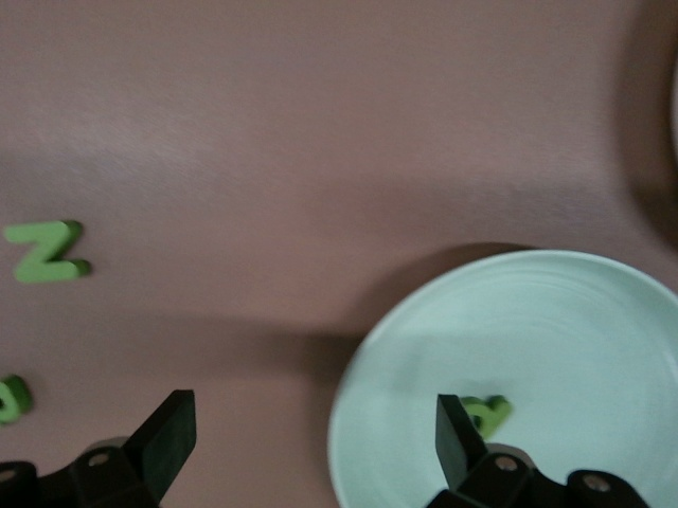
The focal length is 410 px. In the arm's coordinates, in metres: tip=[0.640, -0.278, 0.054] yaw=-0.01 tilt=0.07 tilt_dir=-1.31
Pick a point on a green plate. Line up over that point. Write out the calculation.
Green plate: at (564, 332)
Where the gripper would land: (321, 358)
Error right in the picture ≈ 0.128 m
Error up in the picture ≈ 0.012 m
Picture right, in the arm's axes = (cos(yaw), sin(yaw)) = (cos(-0.01), sin(-0.01)) = (1.000, -0.010)
Picture up, in the arm's axes = (-sin(yaw), cos(yaw)) = (0.010, 1.000)
Move = error right * picture right + error up * picture up = 0.128 * (1.000, -0.010) + 0.012 * (0.010, 1.000) = (0.128, 0.011) m
Goal = tip + move = (0.640, -0.278) + (0.128, 0.011) = (0.768, -0.267) m
Length of the move = sqrt(0.128^2 + 0.011^2) = 0.128 m
Lined up already (within 0.02 m)? 0.128 >= 0.02, so no
